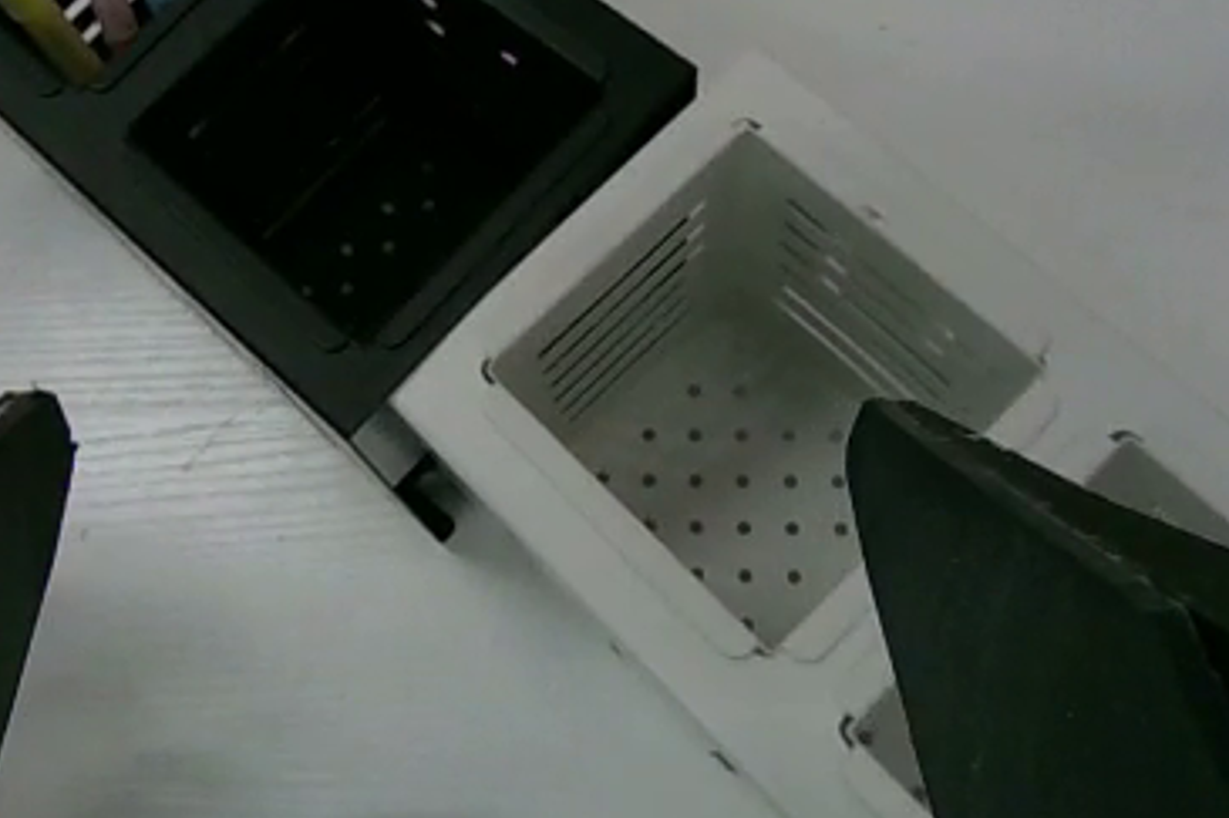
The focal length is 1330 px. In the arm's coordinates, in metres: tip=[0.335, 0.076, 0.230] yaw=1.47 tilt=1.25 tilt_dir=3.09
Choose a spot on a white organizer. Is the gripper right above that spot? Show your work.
White organizer: pixel (769, 348)
Going straight down, the gripper lands at: (535, 566)
Offset right in the image ~ 0.055 m
Offset up in the image ~ 0.072 m
Image right, in the arm's axes = (cos(yaw), sin(yaw)) = (cos(1.47), sin(1.47)) = (0.101, 0.995)
Image up, in the arm's axes = (-sin(yaw), cos(yaw)) = (-0.995, 0.101)
Move = offset right * image right + offset up * image up = 0.055 * (0.101, 0.995) + 0.072 * (-0.995, 0.101) = (-0.066, 0.062) m
Target = tip + move = (0.335, 0.076) + (-0.066, 0.062) = (0.269, 0.138) m
Distance to move = sqrt((-0.066)**2 + 0.062**2) = 0.091 m
Lined up (within 0.02 m)? 0.091 >= 0.02, so no
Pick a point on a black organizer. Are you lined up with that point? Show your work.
Black organizer: pixel (395, 163)
Going straight down, the gripper lands at: (535, 566)
Offset right in the image ~ -0.047 m
Offset up in the image ~ 0.131 m
Image right, in the arm's axes = (cos(yaw), sin(yaw)) = (cos(1.47), sin(1.47)) = (0.101, 0.995)
Image up, in the arm's axes = (-sin(yaw), cos(yaw)) = (-0.995, 0.101)
Move = offset right * image right + offset up * image up = -0.047 * (0.101, 0.995) + 0.131 * (-0.995, 0.101) = (-0.135, -0.034) m
Target = tip + move = (0.335, 0.076) + (-0.135, -0.034) = (0.200, 0.042) m
Distance to move = sqrt((-0.135)**2 + (-0.034)**2) = 0.139 m
Lined up (within 0.02 m)? 0.139 >= 0.02, so no
